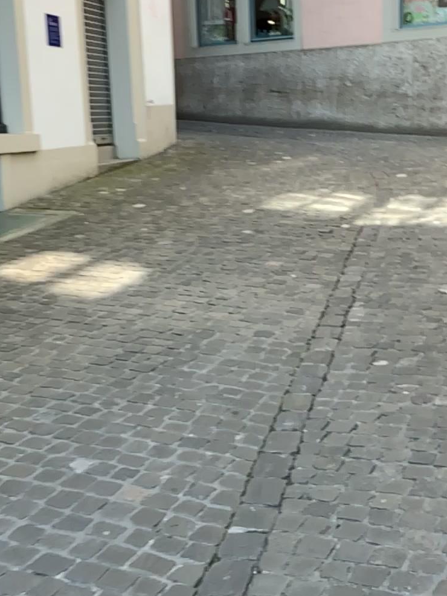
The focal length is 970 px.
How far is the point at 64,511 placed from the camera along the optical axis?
2987mm

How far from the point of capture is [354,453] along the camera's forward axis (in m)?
3.28

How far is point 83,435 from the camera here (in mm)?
3532

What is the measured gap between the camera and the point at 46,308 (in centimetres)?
505

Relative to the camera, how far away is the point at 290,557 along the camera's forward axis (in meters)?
2.68

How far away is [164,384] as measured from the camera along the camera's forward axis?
3.99 m

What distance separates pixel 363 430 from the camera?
345 cm

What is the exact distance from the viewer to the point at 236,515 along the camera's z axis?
116 inches

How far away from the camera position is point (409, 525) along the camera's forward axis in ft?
9.04
